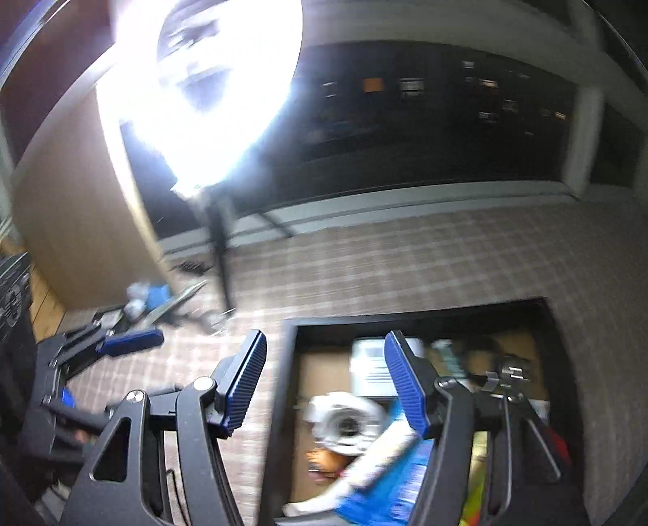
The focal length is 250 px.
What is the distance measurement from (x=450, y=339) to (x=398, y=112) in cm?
38.8

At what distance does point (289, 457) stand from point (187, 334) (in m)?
0.238

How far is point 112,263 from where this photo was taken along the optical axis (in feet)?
1.172

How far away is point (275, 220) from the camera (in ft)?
1.531

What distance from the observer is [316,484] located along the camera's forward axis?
0.172m

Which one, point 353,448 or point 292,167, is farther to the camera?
point 292,167

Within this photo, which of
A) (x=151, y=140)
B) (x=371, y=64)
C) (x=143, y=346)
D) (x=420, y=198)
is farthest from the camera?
(x=420, y=198)

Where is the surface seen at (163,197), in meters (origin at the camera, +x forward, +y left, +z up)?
(0.432, 0.344, 0.159)

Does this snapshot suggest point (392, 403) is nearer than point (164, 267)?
Yes

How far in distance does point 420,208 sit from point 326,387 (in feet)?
1.220

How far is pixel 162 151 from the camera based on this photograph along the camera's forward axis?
0.792ft

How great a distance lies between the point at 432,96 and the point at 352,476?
1.851ft

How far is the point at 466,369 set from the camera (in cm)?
22.8

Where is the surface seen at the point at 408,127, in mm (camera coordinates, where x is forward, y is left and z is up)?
(394, -158, 272)

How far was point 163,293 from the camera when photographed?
15.11 inches

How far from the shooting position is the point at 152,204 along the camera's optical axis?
435 millimetres

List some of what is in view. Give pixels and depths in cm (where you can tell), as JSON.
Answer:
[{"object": "white box", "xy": [368, 364], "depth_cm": 23.6}, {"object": "wooden cabinet", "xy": [73, 226]}, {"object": "blue packet", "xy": [388, 493]}, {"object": "black open container", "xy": [283, 388], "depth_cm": 21.8}, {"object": "white roll", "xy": [344, 421], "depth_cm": 18.8}, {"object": "lamp stand pole", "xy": [220, 259], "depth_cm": 34.8}]

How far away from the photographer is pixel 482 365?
22.2 cm
